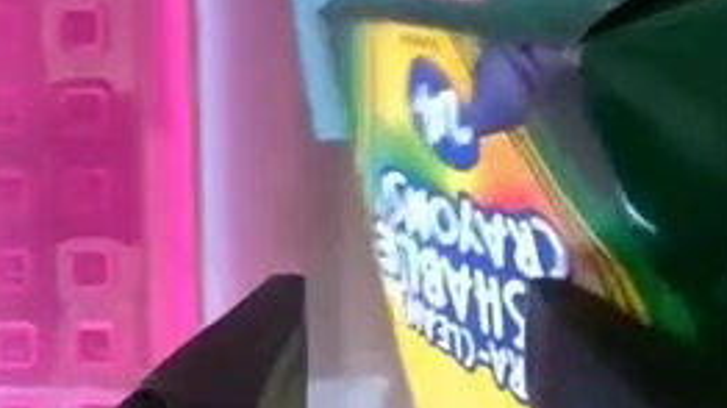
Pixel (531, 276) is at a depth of 0.109 metres.
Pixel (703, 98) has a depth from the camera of 0.094 metres.
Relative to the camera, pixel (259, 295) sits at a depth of 0.098 metres.
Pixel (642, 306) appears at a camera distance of 0.097 metres.
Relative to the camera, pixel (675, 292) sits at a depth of 0.094 metres.
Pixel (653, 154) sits 0.093 metres from the camera.
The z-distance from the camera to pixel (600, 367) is 0.083 metres.
